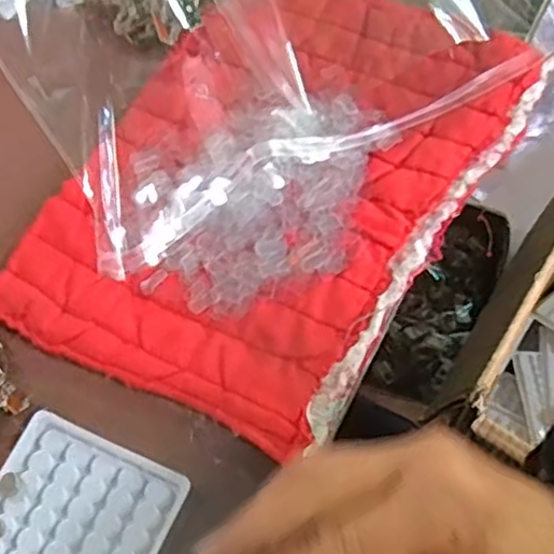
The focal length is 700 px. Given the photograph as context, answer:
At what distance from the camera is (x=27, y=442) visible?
1.193 feet

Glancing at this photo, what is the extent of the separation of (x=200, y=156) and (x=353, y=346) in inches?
6.05

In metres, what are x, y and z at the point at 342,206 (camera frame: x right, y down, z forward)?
(0.038, -0.041, 0.409)

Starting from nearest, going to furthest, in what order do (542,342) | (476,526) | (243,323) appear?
(476,526), (243,323), (542,342)

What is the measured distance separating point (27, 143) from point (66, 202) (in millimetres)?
69

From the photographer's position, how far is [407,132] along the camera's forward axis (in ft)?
1.42

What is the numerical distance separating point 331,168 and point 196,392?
6.05 inches

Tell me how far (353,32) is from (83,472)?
32.2 cm

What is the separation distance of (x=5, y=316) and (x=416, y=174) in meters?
0.25

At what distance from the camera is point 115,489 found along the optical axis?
35.1cm

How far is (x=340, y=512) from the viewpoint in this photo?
9.59 inches

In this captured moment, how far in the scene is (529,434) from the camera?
84.4 centimetres

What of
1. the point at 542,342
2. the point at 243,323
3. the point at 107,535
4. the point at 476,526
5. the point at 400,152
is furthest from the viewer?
the point at 542,342

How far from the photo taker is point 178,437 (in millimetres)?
363

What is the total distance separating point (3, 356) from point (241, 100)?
21.0 cm

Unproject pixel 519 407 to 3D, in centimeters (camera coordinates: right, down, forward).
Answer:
(29.8, 16.1, 86.8)

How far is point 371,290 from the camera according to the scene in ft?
1.26

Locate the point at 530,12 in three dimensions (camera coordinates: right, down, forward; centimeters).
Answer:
(16.6, -17.3, 46.5)

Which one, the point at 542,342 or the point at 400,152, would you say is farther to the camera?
the point at 542,342

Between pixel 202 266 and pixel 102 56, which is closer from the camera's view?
pixel 202 266

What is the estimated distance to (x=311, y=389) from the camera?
36.1cm

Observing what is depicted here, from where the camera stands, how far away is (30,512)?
0.35m

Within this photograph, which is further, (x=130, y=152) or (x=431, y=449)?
(x=130, y=152)
